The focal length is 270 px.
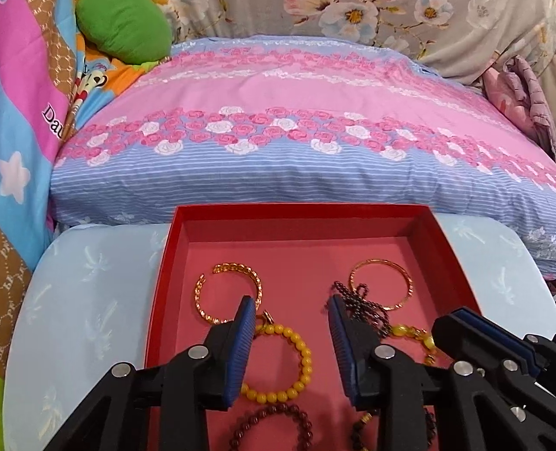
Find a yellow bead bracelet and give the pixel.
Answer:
(286, 364)

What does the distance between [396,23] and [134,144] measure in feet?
3.27

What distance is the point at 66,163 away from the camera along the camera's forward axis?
27.9cm

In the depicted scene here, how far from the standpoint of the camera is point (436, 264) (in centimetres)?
21.6

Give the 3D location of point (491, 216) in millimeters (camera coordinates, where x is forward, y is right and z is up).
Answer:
(323, 339, 18)

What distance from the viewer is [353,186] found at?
299 millimetres

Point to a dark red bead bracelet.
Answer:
(271, 444)

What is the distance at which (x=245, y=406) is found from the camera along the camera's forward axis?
15.4cm

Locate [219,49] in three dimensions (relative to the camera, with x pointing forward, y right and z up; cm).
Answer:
(66.7, -18.2, 53.5)

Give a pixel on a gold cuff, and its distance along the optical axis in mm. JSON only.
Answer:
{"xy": [228, 295], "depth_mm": 214}

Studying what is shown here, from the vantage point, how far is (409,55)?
0.82 m

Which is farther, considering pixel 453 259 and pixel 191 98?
pixel 191 98

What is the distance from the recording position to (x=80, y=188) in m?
0.27

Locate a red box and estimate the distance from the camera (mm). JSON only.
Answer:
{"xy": [170, 280], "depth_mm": 189}

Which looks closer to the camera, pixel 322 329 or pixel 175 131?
pixel 322 329

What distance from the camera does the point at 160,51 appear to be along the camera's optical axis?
581 millimetres

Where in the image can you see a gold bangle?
(381, 283)

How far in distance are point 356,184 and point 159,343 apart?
258 mm

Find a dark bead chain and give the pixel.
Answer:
[360, 302]

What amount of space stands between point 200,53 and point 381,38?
2.220 ft

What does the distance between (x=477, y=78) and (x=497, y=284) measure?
1.06m

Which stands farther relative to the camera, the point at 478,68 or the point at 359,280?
the point at 478,68

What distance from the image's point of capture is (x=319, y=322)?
20.1cm
